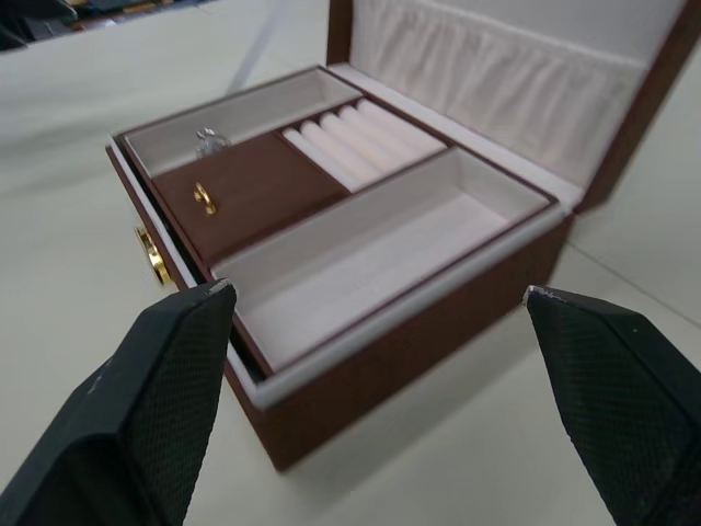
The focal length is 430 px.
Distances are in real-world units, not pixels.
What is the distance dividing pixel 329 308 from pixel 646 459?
0.123m

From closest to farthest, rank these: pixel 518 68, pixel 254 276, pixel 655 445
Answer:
1. pixel 655 445
2. pixel 254 276
3. pixel 518 68

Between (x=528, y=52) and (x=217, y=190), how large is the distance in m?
0.173

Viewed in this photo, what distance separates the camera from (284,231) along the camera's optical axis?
0.634ft

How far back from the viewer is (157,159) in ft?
0.946

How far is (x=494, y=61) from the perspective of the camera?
0.231 metres

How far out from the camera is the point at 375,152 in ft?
0.788

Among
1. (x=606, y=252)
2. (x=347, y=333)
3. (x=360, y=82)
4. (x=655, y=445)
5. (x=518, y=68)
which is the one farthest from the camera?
(x=360, y=82)

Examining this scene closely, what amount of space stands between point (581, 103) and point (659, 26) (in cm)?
4.0

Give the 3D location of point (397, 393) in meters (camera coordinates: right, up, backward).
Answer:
(0.021, -0.062, -0.198)

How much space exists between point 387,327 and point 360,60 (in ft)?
0.776

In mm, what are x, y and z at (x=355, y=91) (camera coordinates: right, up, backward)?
(3, 116, -292)

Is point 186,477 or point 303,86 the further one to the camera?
point 303,86

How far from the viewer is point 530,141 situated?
22.7 cm

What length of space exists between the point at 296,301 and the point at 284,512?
8.3 cm

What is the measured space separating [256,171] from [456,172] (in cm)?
10.8

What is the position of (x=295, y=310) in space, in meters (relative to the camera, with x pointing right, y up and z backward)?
(-0.023, -0.021, -0.174)

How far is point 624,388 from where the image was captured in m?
0.069

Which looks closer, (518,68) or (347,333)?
(347,333)

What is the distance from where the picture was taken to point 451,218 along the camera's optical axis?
21.6 cm

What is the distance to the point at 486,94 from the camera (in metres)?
0.240

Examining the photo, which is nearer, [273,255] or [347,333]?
[347,333]

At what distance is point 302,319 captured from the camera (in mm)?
170
